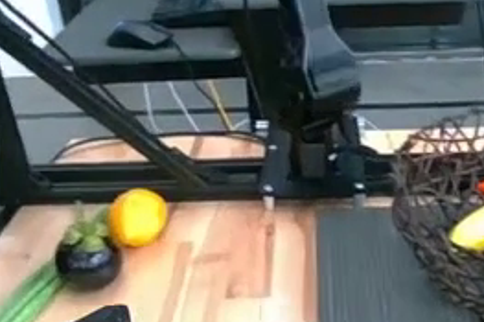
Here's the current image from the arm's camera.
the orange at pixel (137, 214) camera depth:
63.4 centimetres
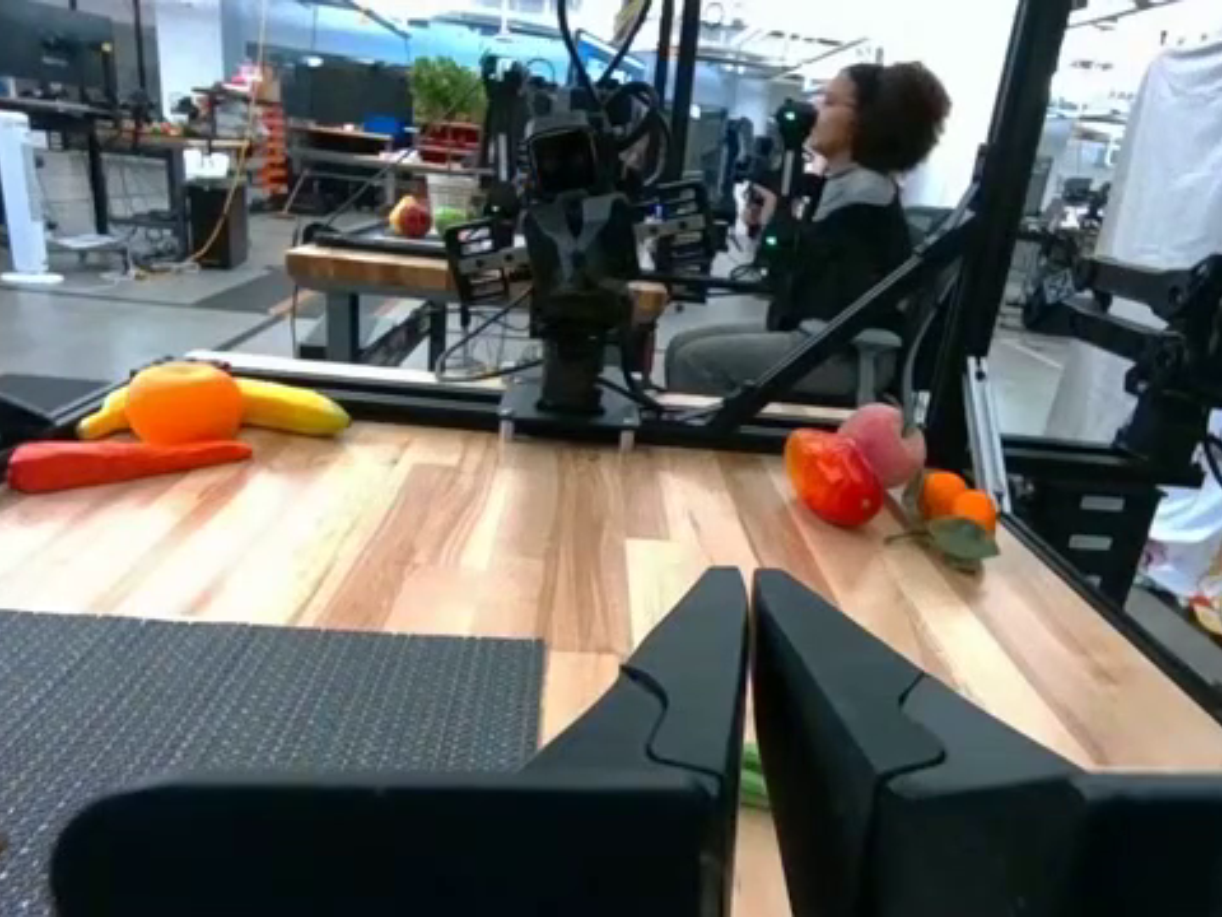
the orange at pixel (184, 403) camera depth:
60.0 centimetres
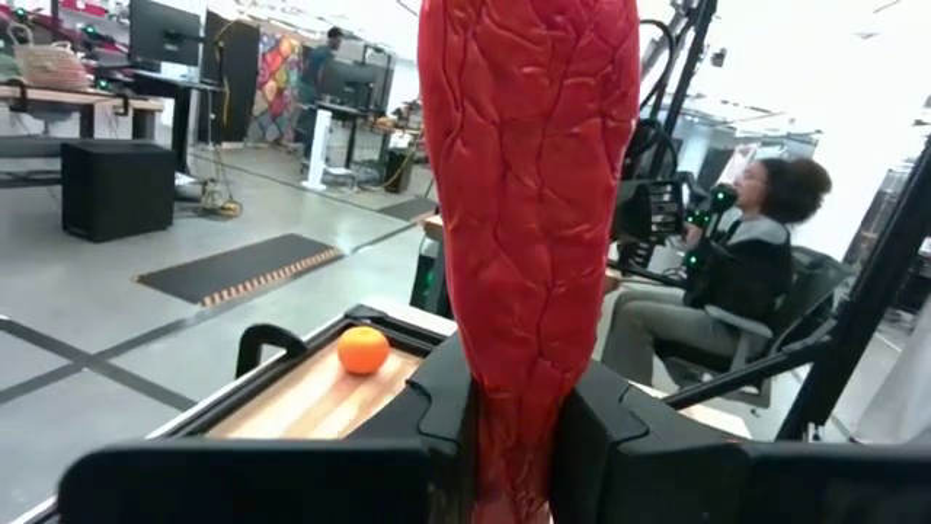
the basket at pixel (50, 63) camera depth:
262.9 centimetres
